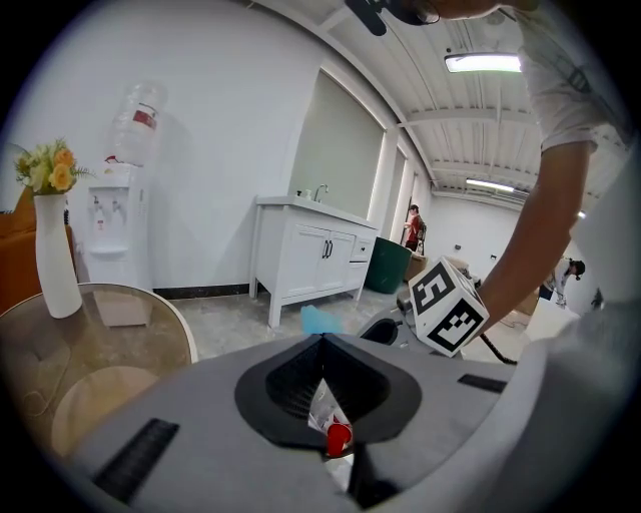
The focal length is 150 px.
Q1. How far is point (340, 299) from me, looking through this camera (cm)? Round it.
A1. It's roughly 149 cm from the lens.

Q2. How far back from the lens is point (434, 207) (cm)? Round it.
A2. 404 cm or so.

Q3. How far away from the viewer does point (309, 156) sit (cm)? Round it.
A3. Its depth is about 134 cm.

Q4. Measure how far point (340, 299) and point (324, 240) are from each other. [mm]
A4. I get 753 mm.

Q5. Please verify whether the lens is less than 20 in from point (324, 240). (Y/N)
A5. N.

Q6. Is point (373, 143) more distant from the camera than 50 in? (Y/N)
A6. Y.

